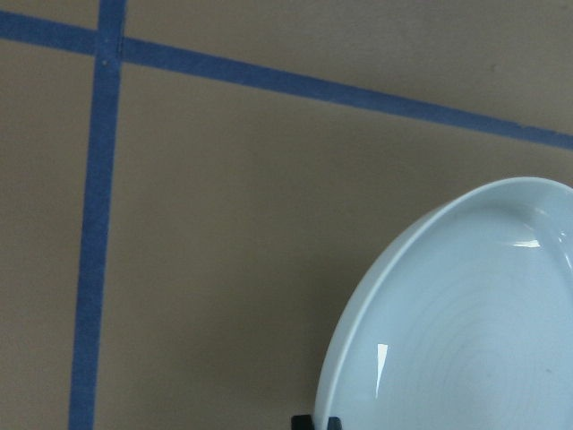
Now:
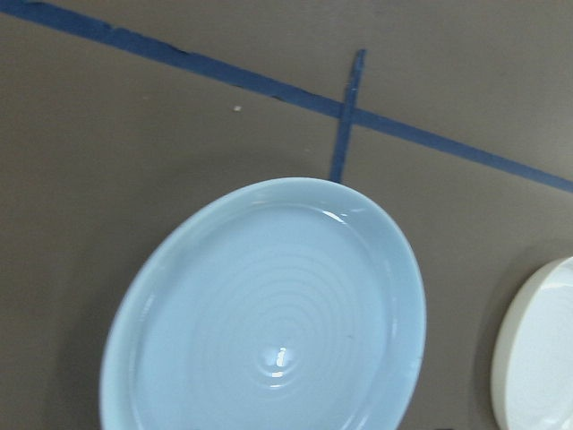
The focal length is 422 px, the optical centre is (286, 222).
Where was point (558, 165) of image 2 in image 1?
out of view
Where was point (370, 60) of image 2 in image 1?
out of view
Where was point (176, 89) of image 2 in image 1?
out of view
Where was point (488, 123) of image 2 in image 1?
out of view
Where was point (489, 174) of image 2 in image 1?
out of view
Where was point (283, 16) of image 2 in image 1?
out of view
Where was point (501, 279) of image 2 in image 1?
out of view
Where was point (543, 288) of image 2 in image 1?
out of view
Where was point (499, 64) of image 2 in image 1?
out of view
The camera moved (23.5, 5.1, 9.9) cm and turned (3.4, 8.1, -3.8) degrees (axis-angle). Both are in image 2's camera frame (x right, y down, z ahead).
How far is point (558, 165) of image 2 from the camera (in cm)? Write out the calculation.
In image 1: out of view, so can't triangulate
Estimated depth ≈ 36.3 cm
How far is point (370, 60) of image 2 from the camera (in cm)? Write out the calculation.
In image 1: out of view, so can't triangulate
Estimated depth ≈ 26.0 cm
